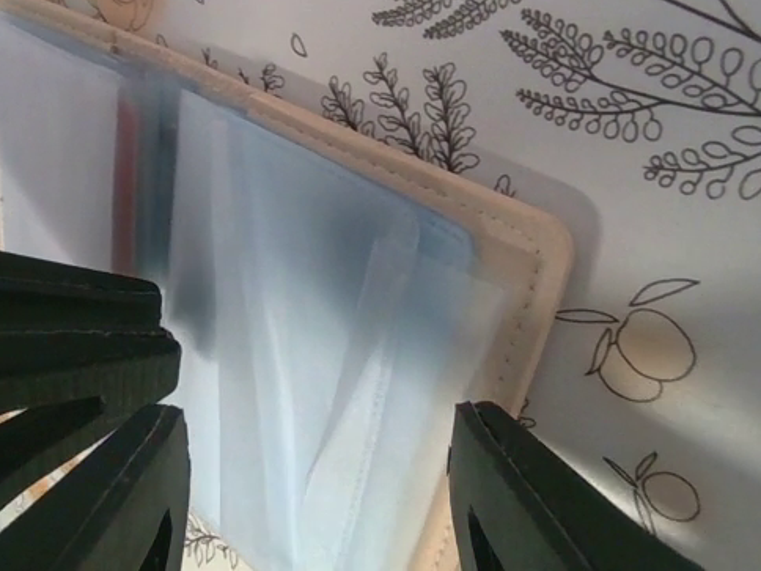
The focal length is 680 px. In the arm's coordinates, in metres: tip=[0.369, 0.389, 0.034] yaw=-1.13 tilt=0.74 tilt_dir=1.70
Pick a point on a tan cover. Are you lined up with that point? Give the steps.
Tan cover: pixel (521, 239)
Going straight down, the gripper lands at: (394, 396)
Error right in the picture ≈ 0.018 m
Error up in the picture ≈ 0.028 m
Picture right, in the arm's axes = (cos(yaw), sin(yaw)) = (cos(-1.13), sin(-1.13)) = (0.427, -0.904)
Picture up, in the arm's axes = (-sin(yaw), cos(yaw)) = (0.904, 0.427)
Move = error right × picture right + error up × picture up = 0.018 × (0.427, -0.904) + 0.028 × (0.904, 0.427) = (0.033, -0.004) m
Target = tip + move = (0.369, 0.389) + (0.033, -0.004) = (0.402, 0.385) m
Length of the move = √(0.033² + (-0.004)²) = 0.033 m
Lined up (within 0.02 m)? 0.033 ≥ 0.02, so no
